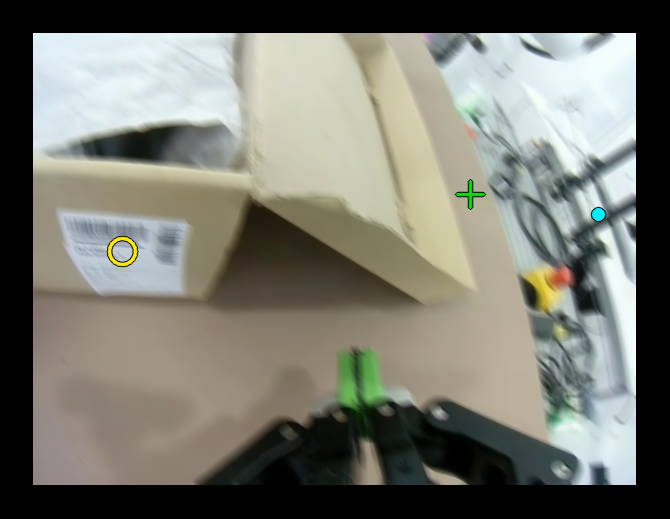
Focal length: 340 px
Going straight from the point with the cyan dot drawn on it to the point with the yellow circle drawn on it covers 1198mm.
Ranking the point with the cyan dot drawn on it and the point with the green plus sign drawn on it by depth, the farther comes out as the point with the cyan dot drawn on it.
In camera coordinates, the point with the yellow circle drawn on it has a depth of 120mm.
